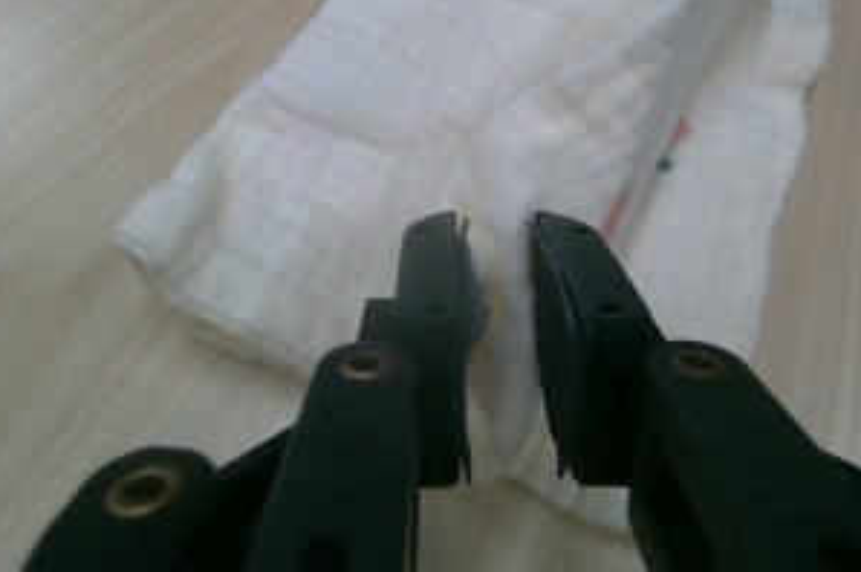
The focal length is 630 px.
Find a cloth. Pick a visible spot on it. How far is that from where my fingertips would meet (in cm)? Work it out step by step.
Where the fingertips would meet: at (490, 267), depth ≈ 11.4 cm
Cloth: at (556, 13), depth ≈ 18.7 cm
Forward = object depth - fingertip depth = 18.7 - 11.4 = 7.3 cm
Right of the fingertips ≈ 2.6 cm
Down from the fingertips ≈ -7.1 cm
Total distance = sqrt(forward^2 + right^2 + down^2) = sqrt(7.3^2 + 2.6^2 + (-7.1)^2) = 10.5 cm
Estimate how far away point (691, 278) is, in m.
0.152
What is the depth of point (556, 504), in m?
0.121
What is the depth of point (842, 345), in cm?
14.7
